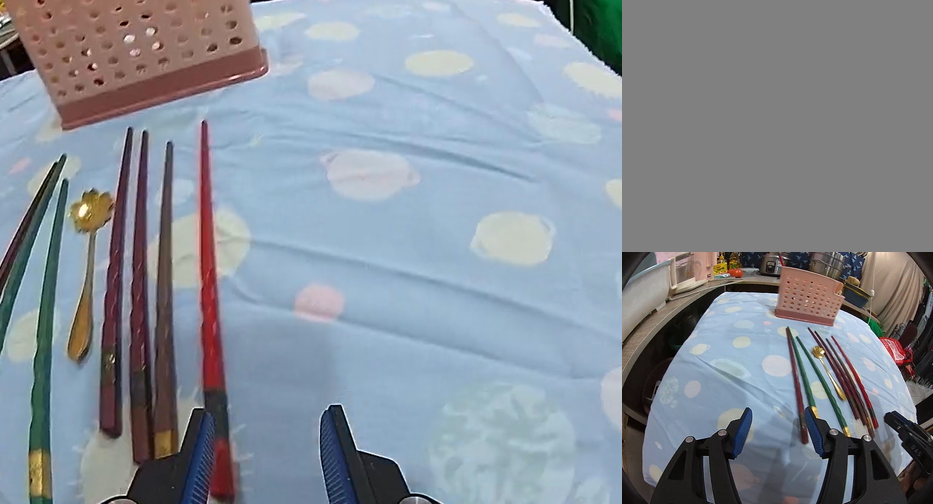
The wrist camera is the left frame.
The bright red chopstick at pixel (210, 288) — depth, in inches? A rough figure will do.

8in, roughly.

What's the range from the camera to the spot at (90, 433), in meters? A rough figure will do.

The camera is 0.15m from the spot at (90, 433).

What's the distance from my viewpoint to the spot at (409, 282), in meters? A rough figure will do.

0.18m or so.

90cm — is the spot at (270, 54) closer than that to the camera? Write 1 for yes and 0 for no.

1

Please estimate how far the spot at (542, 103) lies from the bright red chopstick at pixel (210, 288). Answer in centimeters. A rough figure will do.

They're about 24cm apart.

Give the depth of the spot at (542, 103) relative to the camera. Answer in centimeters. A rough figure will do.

Looks like 27cm.

